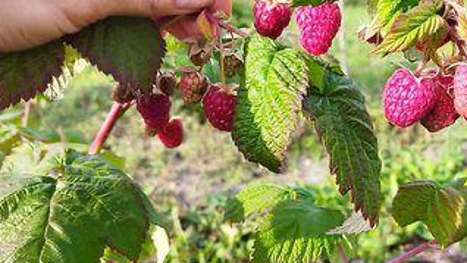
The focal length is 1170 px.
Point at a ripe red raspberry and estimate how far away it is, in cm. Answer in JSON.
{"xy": [408, 99], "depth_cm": 50.3}
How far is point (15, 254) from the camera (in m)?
0.48
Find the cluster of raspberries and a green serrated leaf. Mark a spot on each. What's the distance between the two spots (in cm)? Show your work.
Cluster of raspberries: pixel (445, 99), depth ~ 52.1 cm
Green serrated leaf: pixel (348, 141), depth ~ 48.0 cm
Gap in the image plane ~ 4.8 cm
Depth gap = 52.1 - 48.0 = 4.1 cm
Total distance = sqrt(gap in the image plane**2 + depth gap**2) = sqrt(4.8**2 + 4.1**2) = 6.3 cm
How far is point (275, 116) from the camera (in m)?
0.47
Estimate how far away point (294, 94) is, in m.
0.47
